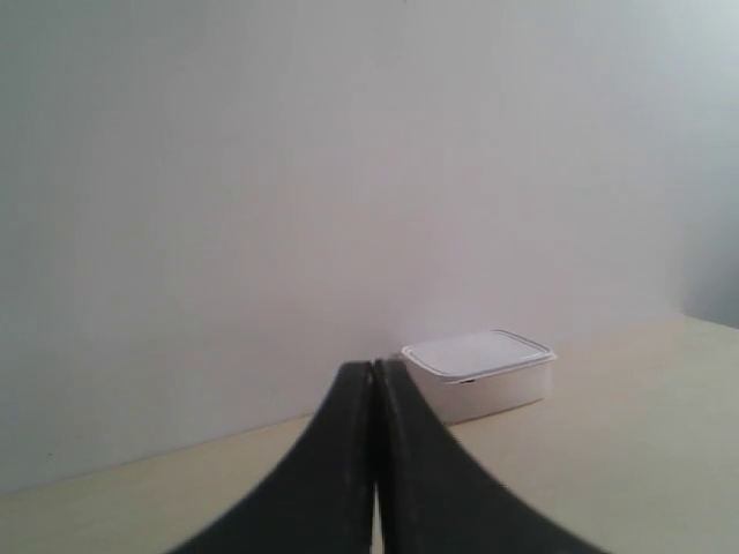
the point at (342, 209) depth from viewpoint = 0.707 m
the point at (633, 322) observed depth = 0.996 m
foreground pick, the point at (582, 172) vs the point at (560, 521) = the point at (560, 521)
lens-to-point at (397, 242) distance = 0.752 m
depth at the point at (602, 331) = 0.964 m
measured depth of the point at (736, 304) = 1.121 m
